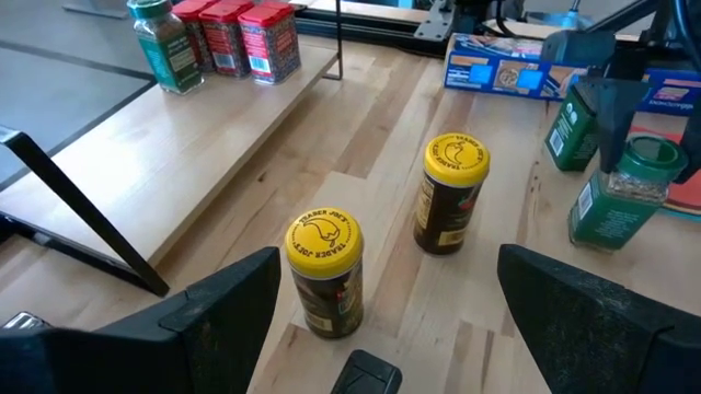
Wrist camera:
If you trim the photo inward from its left edge, which gets cut off first, the green-lidded spice jar located at <619, 201> or the yellow-lidded jar located at <324, 235>?
The yellow-lidded jar.
With x set to the green-lidded spice jar located at <619, 201>'s center column, would img[:, x:] contain the yellow-lidded jar located at <324, 235>'s center?
No.
